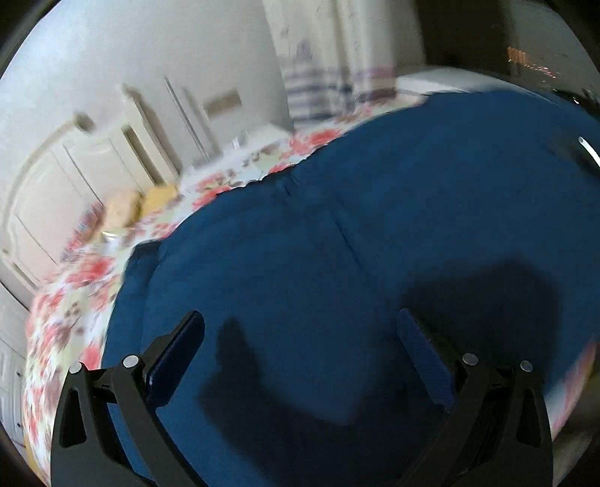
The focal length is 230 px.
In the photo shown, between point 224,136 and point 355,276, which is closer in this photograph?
point 355,276

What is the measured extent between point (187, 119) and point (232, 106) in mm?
231

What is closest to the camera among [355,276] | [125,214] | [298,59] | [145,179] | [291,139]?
[355,276]

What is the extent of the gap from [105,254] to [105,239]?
0.180 ft

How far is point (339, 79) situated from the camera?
59.9 cm

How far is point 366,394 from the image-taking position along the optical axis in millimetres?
84

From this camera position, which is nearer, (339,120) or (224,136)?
(339,120)

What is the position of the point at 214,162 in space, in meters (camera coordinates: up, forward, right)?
(0.377, 0.915, -0.386)

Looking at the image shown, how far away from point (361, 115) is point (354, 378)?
0.52 metres

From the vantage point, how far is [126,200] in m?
0.82

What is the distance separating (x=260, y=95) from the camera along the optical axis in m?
0.96

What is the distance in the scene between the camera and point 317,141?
15.64 inches

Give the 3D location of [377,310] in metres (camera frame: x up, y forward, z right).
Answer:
(-0.031, 0.109, 0.038)

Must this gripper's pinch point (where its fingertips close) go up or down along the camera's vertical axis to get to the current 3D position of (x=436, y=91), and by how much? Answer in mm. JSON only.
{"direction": "up", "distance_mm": 390}

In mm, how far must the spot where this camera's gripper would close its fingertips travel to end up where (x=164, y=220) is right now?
364

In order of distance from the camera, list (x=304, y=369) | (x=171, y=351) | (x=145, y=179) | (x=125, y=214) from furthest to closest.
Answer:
(x=145, y=179) → (x=125, y=214) → (x=304, y=369) → (x=171, y=351)

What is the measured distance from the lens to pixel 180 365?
77mm

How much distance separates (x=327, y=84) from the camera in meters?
0.72

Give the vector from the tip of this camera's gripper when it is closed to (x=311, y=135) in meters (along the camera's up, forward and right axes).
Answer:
(0.260, 0.297, 0.018)

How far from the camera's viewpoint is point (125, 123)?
2.304 feet

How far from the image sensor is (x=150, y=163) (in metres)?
0.90

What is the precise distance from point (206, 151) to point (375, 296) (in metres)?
1.17

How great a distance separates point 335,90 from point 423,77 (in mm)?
361

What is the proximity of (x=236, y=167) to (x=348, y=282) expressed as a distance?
379 millimetres

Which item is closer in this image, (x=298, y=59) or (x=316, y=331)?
(x=316, y=331)

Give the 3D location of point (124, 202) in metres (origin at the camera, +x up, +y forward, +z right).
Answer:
(0.205, 0.809, -0.810)

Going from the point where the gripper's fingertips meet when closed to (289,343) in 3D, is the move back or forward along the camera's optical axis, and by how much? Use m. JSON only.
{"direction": "back", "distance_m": 0.026}
